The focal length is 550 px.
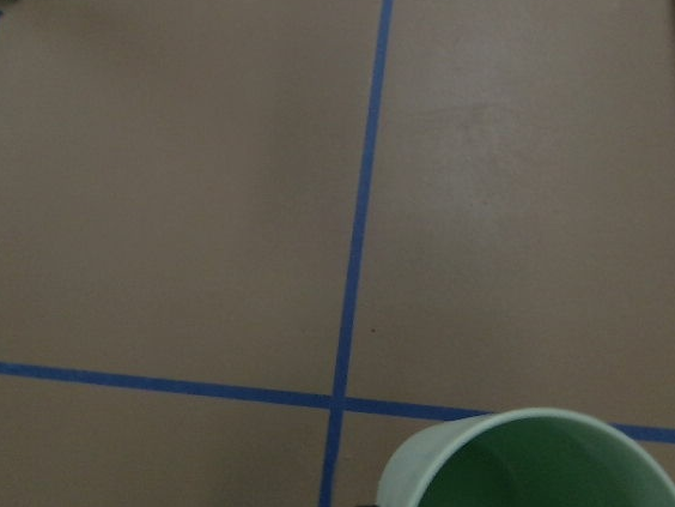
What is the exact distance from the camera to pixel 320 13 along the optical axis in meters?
0.52

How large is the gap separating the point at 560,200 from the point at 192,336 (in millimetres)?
315

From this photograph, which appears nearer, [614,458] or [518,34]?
[614,458]

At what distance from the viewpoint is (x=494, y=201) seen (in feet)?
1.47

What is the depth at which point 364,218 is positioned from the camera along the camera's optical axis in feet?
1.50

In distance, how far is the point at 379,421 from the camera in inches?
16.19

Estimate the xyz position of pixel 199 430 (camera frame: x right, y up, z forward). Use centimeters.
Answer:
(-10.5, -13.4, 42.2)

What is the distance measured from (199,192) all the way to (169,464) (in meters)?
0.22

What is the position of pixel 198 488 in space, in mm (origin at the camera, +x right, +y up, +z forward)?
(-103, -173, 411)

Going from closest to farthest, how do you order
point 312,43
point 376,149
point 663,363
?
point 663,363
point 376,149
point 312,43

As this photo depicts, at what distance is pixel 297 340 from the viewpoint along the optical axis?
434 millimetres

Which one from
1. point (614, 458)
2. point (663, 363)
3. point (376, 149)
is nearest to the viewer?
point (614, 458)

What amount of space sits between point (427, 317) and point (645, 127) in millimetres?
242

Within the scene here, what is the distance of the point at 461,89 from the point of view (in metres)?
0.48

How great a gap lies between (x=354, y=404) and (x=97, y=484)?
0.664 feet

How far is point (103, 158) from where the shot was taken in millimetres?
498

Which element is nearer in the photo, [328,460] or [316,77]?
[328,460]

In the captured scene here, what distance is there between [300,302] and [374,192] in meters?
0.11

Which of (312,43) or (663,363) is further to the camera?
(312,43)

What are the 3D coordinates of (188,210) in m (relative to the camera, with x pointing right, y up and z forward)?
(-0.128, 0.037, 0.475)

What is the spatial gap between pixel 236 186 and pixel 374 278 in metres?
0.14

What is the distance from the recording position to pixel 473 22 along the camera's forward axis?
499 millimetres

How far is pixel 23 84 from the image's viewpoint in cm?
53.1
